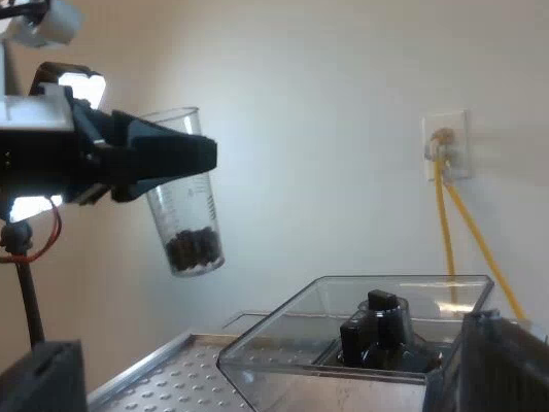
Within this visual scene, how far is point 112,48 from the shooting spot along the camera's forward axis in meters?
1.431

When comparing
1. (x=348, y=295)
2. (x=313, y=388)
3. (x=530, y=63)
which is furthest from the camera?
(x=530, y=63)

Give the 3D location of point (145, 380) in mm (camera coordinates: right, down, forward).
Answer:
(-95, 128, 458)

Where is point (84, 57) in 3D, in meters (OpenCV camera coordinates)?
(-0.437, -0.343, 1.469)

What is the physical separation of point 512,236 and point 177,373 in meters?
0.797

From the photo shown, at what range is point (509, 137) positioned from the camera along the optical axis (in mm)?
1086

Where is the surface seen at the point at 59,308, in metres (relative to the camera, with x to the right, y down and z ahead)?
(-0.541, 0.258, 1.573)

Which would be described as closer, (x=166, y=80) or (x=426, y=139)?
(x=426, y=139)

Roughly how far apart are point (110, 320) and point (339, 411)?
127.5cm

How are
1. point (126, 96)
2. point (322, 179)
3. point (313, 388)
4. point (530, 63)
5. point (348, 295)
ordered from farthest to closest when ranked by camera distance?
point (126, 96) → point (322, 179) → point (530, 63) → point (348, 295) → point (313, 388)

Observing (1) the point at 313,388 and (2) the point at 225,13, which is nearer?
(1) the point at 313,388

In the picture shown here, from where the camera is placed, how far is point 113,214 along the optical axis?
1.459m

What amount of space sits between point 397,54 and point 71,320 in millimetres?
1006

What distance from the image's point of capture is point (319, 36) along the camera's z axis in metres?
1.205

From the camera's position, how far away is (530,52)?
1.058 meters

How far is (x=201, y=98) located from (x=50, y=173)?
0.988m

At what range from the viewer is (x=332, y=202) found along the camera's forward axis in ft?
4.015

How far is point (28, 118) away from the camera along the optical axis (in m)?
0.361

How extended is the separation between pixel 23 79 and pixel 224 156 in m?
0.591

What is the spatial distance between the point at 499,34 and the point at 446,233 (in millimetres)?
345

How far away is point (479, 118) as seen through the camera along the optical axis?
1101 mm

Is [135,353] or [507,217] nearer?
[507,217]

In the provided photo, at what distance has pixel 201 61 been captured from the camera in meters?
1.326
